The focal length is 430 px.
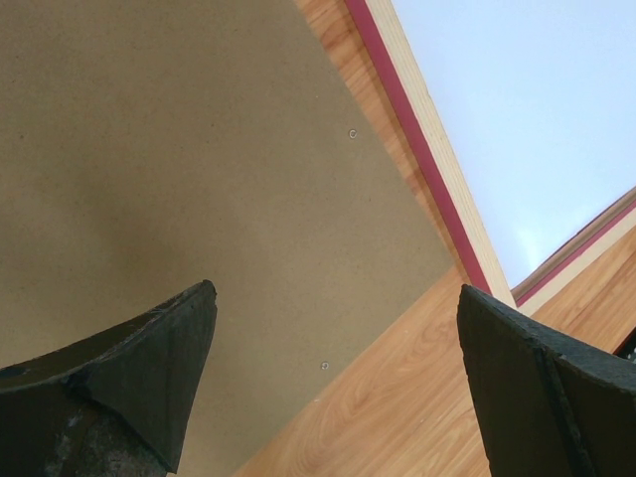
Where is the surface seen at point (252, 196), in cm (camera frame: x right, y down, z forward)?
(-3.5, -2.3, 23.8)

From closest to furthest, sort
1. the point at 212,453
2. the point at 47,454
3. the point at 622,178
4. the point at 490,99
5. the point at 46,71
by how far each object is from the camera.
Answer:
1. the point at 47,454
2. the point at 46,71
3. the point at 212,453
4. the point at 490,99
5. the point at 622,178

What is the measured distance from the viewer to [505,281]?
0.295m

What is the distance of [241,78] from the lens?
0.739ft

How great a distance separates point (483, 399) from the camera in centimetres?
12.0

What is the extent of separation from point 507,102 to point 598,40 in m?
0.096

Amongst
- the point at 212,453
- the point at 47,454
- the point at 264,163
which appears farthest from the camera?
the point at 212,453

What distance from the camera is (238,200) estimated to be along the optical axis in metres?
0.236

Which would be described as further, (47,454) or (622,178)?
(622,178)

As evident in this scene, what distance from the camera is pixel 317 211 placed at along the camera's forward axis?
9.98 inches

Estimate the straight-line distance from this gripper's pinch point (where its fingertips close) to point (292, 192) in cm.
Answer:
10.9

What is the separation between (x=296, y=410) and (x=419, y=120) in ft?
0.641

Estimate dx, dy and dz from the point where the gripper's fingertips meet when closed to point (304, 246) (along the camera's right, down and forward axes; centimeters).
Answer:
(-1.4, -1.4, 10.5)

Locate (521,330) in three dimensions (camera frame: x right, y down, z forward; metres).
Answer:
(0.048, 0.022, 0.098)

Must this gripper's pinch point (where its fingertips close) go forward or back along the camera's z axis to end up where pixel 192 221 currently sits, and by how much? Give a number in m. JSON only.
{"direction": "forward", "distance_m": 0.081}

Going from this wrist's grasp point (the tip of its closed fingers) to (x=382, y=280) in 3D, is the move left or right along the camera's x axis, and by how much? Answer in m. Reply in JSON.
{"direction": "right", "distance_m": 0.036}

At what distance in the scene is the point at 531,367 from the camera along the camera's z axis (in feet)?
0.298

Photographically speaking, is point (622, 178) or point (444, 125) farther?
point (622, 178)

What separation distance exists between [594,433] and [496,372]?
0.137 feet

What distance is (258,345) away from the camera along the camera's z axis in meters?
0.256

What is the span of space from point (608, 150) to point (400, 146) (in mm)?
188

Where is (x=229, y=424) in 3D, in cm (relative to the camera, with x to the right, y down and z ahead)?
(-5.3, 11.2, 26.0)

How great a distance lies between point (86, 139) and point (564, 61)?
31.0cm

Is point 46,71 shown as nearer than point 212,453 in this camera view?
Yes

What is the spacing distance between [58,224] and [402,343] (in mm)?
218

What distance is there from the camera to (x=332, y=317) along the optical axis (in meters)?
0.270

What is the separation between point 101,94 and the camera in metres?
0.205
